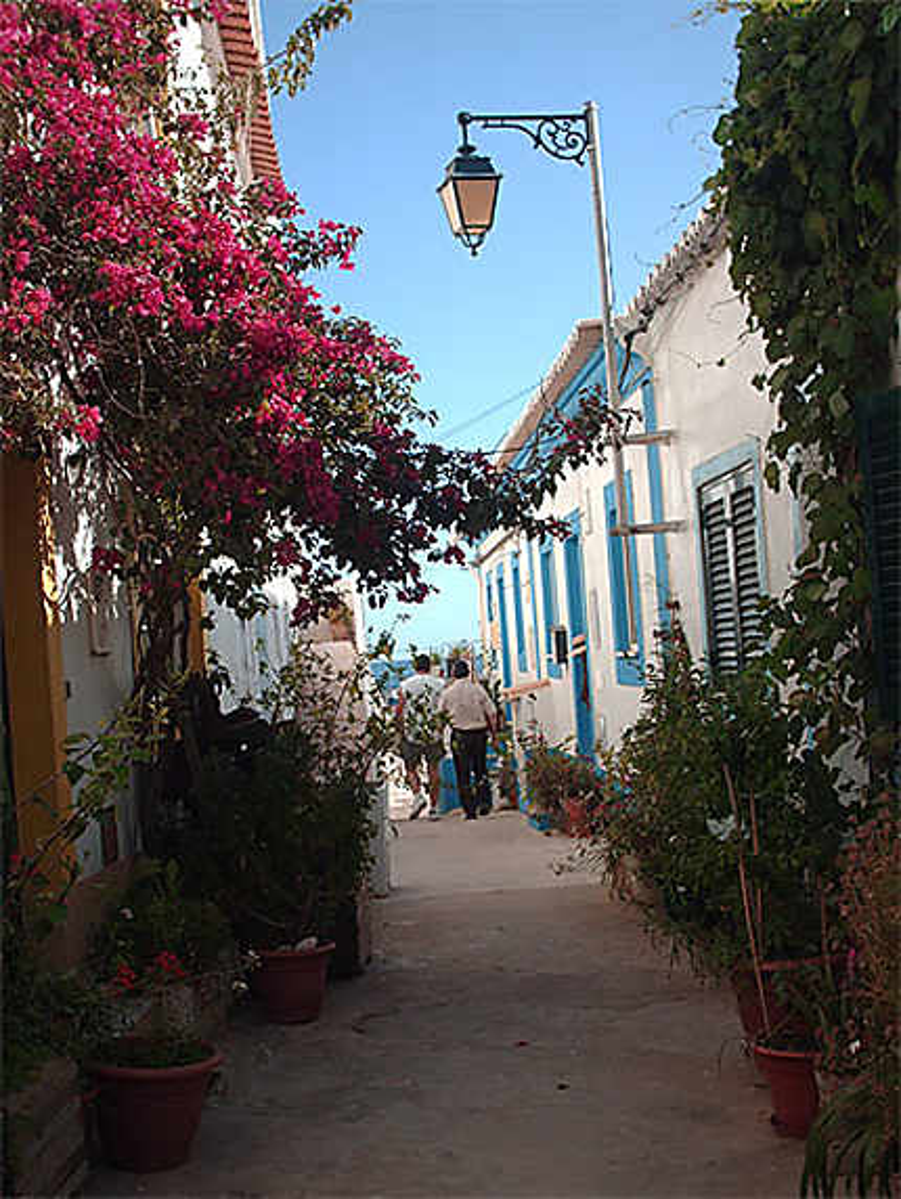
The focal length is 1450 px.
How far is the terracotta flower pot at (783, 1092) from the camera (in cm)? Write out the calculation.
Edge pixels: (776, 1048), (800, 1140)
Physical size ~ 31.0 cm
Size in pixels = sqrt((800 - 776)**2 + (1140 - 1048)**2) = 95 px
Distance from the camera = focal length * physical size / size in pixels = 1450 * 31.0 / 95 = 473.2 cm
